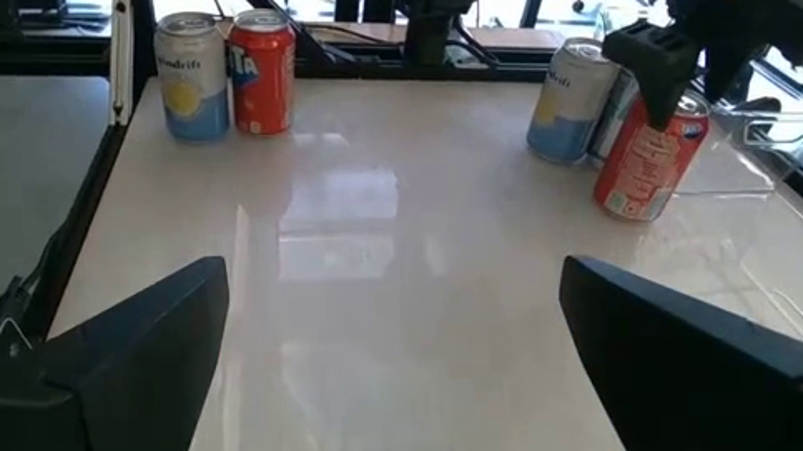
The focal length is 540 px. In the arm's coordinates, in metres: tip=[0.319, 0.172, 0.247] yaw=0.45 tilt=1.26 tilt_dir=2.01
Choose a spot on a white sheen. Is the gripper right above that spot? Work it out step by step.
White sheen: pixel (341, 210)
Spot straight below the gripper: below the picture
Gap right in the picture: about -0.010 m
Gap up in the picture: about 0.312 m
Picture right, in the arm's axes = (cos(yaw), sin(yaw)) = (cos(0.45), sin(0.45)) = (0.900, 0.435)
Picture up, in the arm's axes = (-sin(yaw), cos(yaw)) = (-0.435, 0.900)
Move = gap right * picture right + gap up * picture up = -0.010 * (0.900, 0.435) + 0.312 * (-0.435, 0.900) = (-0.145, 0.276) m
Goal = tip + move = (0.319, 0.172) + (-0.145, 0.276) = (0.174, 0.448) m
Length of the move = sqrt((-0.145)^2 + 0.276^2) = 0.312 m
Lined up (within 0.02 m)? 0.312 >= 0.02, so no
